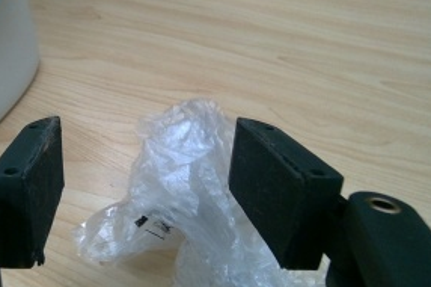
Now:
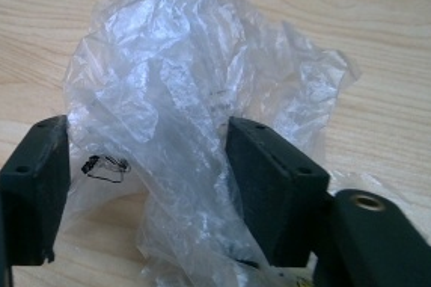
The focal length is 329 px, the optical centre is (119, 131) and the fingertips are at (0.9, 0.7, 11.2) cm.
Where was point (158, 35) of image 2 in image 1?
[195, 146]
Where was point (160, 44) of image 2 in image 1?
[197, 153]
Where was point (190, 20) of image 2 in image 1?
[214, 138]
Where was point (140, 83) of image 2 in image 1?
[186, 178]
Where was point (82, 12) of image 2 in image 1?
[131, 110]
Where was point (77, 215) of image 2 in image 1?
[131, 257]
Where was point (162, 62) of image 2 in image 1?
[199, 165]
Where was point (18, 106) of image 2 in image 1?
[86, 180]
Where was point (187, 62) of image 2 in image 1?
[214, 166]
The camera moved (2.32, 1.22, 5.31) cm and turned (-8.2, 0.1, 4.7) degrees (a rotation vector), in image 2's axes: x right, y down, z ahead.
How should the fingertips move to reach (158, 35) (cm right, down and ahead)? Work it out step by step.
Same point in image 1: (195, 146)
Lens distortion: small
Without the rotation = (195, 146) rotated by (8.2, -0.1, -4.7) degrees = (194, 93)
Parallax in y = 93 - 35 = 58 px
Pixels from centre = 93 - 131 = -38 px
Depth = (focal length · move down - pixels from centre · move ahead) / parallax = (329 · 1.22 - (-38) · 5.31) / 58 = (401.38 - (-201.78)) / 58 = 603.16 / 58 = 10.4 cm
Right of the camera = (x - centre x) · depth / focal length = (158 - 119) · 10.4 / 329 = 1.2 cm
Down from the camera = (y - centre y) · depth / focal length = (35 - 131) · 10.4 / 329 = -3.0 cm
From the fingertips = (right, down, depth) - fingertips = (1.2, -3.0, 10.4) - (0.9, 0.7, 11.2) = (0.3, -3.7, -0.8) cm
Between the fingers? no
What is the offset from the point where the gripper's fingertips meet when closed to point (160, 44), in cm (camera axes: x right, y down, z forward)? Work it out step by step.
Same point in image 1: (197, 153)
Lens distortion: small
Without the rotation = (197, 153) rotated by (8.2, -0.1, -4.7) degrees = (196, 99)
Parallax in y = 99 - 44 = 55 px
Pixels from centre = 99 - 131 = -32 px
Depth = (focal length · move down - pixels from centre · move ahead) / parallax = (329 · 1.22 - (-32) · 5.31) / 55 = (401.38 - (-169.92)) / 55 = 571.3 / 55 = 10.4 cm
Right of the camera = (x - centre x) · depth / focal length = (160 - 119) · 10.4 / 329 = 1.3 cm
Down from the camera = (y - centre y) · depth / focal length = (44 - 131) · 10.4 / 329 = -2.8 cm
From the fingertips = (right, down, depth) - fingertips = (1.3, -2.8, 10.4) - (0.9, 0.7, 11.2) = (0.4, -3.5, -0.8) cm
Between the fingers? no
